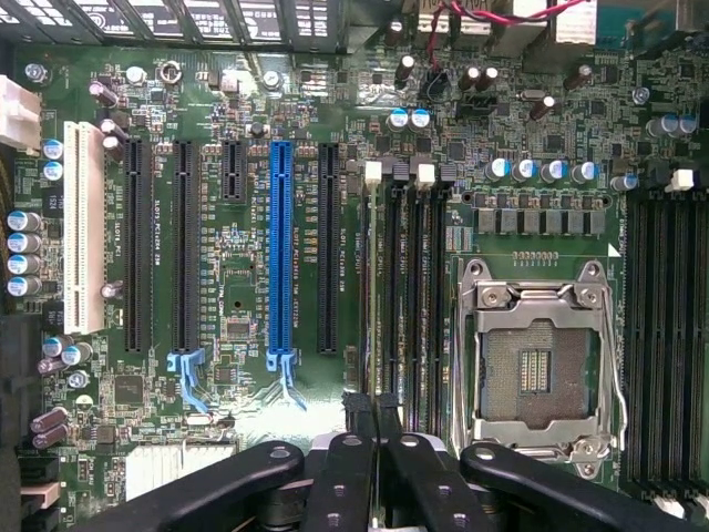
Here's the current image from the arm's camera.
What's the depth to the ram at pixel (x=371, y=288)? Answer: ~191 millimetres
Give the depth of the socket at pixel (x=537, y=356) relative to the camera. Answer: ~200 millimetres
What's the spatial distance between the white latch at pixel (x=373, y=171) and the socket at pixel (x=537, y=356)? Answer: ~113 millimetres
How far does the white latch at pixel (x=373, y=171) lie from the point of view of this shot? Answer: ~178 millimetres
How far into the scene is the spot at (x=379, y=349), counting from the camera? Answer: ~196 millimetres
What is the distance between the spot at (x=252, y=191) and the spot at (x=195, y=289), measured point to point? Answer: ~50 millimetres
